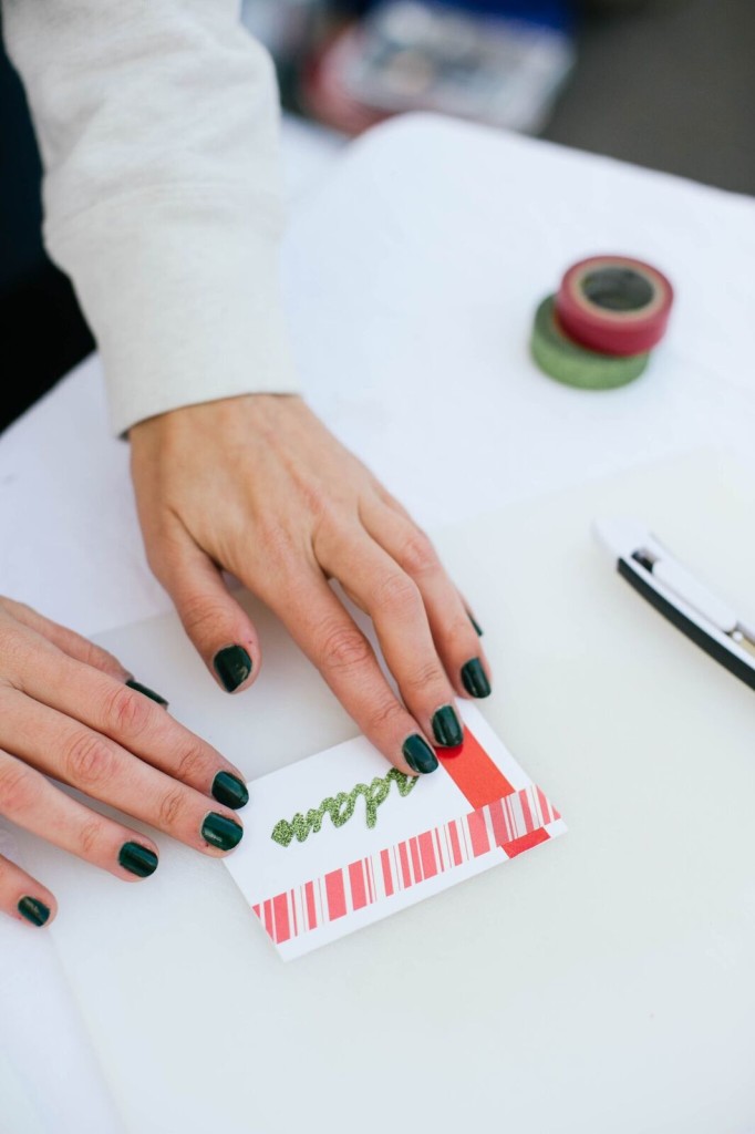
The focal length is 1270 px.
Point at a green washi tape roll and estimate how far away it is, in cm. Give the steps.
Location: (578, 357)
Endpoints: (531, 332), (632, 381)
Span in the image = sqrt((632 - 531)^2 + (381 - 332)^2) = 112 px
Actual span: about 4.1 cm
Depth = focal length * actual span / span in the image = 1270 * 4.1 / 112 = 46.5 cm
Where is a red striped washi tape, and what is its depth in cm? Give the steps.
Location: (411, 863)
Endpoints: (264, 925), (551, 804)
Span in the image = sqrt((551 - 264)^2 + (925 - 804)^2) = 311 px
Actual span: about 8.6 cm
Depth = focal length * actual span / span in the image = 1270 * 8.6 / 311 = 35.1 cm
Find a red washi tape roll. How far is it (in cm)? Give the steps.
Location: (614, 303)
Endpoints: (556, 297), (670, 311)
Span in the image = sqrt((670 - 556)^2 + (311 - 297)^2) = 115 px
Actual span: about 4.2 cm
Depth = focal length * actual span / span in the image = 1270 * 4.2 / 115 = 46.4 cm
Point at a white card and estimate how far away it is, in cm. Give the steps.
Location: (380, 835)
Endpoints: (237, 883), (533, 784)
Span in the image = sqrt((533 - 237)^2 + (883 - 784)^2) = 312 px
Actual span: about 8.7 cm
Depth = focal length * actual span / span in the image = 1270 * 8.7 / 312 = 35.4 cm
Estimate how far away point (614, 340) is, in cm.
44.9
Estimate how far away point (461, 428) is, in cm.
45.2
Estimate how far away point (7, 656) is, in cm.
36.6
